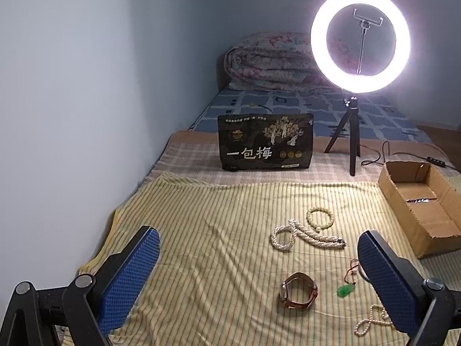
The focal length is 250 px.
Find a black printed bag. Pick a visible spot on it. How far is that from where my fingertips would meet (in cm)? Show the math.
Where the fingertips would meet: at (255, 225), depth ≈ 13.1 cm
Black printed bag: at (265, 142), depth ≈ 61.4 cm
Forward = object depth − fingertip depth = 61.4 − 13.1 = 48.3 cm
Right of the fingertips ≈ 2.6 cm
Down from the fingertips ≈ -8.1 cm
Distance = √(forward² + right² + down²) = √(48.3² + 2.6² + (-8.1)²) = 49.0 cm
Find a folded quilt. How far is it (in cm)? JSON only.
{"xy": [271, 62], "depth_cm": 126.1}
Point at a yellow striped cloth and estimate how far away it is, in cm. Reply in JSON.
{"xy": [215, 228], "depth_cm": 45.9}
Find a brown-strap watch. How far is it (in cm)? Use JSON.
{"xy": [298, 291], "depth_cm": 34.9}
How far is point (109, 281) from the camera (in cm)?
6.7
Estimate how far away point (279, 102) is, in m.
1.178
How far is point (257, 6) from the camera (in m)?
1.506
